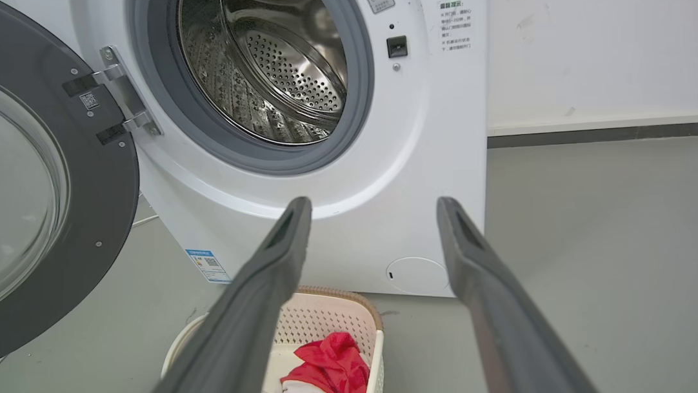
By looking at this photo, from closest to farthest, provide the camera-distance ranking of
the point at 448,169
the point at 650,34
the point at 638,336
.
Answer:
1. the point at 448,169
2. the point at 638,336
3. the point at 650,34

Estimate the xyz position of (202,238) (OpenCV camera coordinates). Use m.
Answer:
(-0.299, 0.085, 0.663)

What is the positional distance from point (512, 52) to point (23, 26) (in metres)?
0.96

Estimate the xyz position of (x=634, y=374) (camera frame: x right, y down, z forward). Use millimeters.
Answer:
(436, 274, 449)

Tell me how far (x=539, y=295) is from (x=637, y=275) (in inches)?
7.58

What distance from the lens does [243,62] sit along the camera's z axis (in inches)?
31.51

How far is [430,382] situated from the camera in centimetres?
52.2

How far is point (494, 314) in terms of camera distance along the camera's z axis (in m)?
0.07

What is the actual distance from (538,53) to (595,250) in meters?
0.53

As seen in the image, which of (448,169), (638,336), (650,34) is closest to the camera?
(448,169)

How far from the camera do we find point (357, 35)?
14.41 inches

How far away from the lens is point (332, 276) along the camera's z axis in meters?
0.64

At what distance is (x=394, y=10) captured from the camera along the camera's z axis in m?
0.34

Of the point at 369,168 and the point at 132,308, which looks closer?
the point at 369,168

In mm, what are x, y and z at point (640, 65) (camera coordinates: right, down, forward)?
(767, -346, 762)

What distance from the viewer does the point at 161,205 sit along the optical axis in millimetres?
628

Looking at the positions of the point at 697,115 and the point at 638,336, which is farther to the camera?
the point at 697,115

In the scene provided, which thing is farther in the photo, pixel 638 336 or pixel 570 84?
pixel 570 84

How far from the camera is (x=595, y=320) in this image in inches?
20.79

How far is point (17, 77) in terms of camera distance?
38.1 cm

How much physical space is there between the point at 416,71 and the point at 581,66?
2.364 ft

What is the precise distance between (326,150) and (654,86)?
94.3cm

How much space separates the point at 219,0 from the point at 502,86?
766 mm
